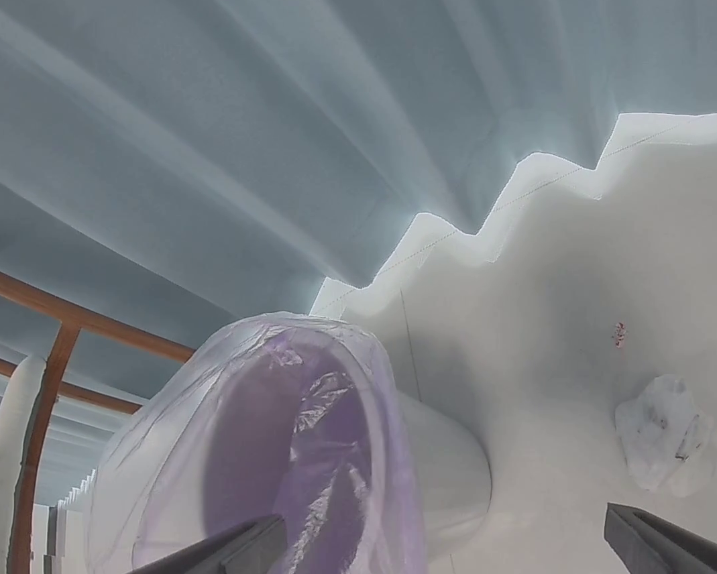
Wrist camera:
(1) What is the distance between the camera and point 594,520?
Solution: 245 mm
(2) how far away is point 581,342 from point 583,364
Solution: 28 mm
(3) Give me the direct distance from point 273,277 to point 594,520.
Solution: 608 mm
(4) What's the camera's distance to point 226,259?
Solution: 585 mm
(5) What's the z-distance of point 580,80 from the camera?
Solution: 338 mm
(6) What distance separates point 597,558 from the camera?
Solution: 221 mm
